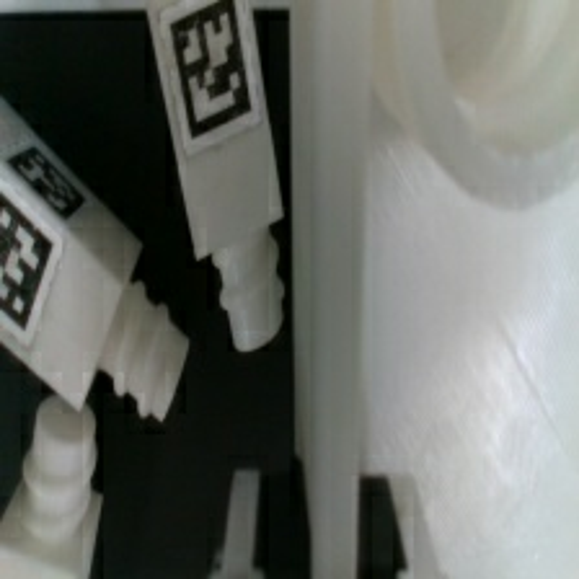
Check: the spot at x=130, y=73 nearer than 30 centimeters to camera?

yes

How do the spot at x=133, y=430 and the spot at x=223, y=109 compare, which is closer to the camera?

the spot at x=223, y=109

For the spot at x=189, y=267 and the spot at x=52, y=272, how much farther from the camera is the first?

approx. 3.5 centimeters

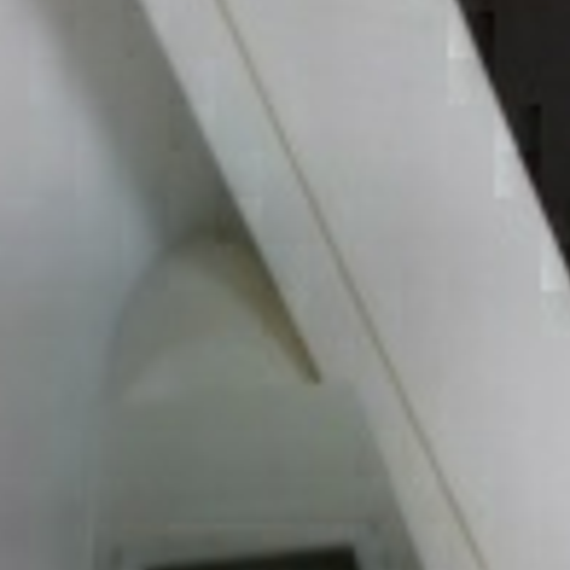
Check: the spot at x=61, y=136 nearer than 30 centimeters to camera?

yes

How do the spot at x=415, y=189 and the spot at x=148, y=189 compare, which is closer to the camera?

the spot at x=415, y=189

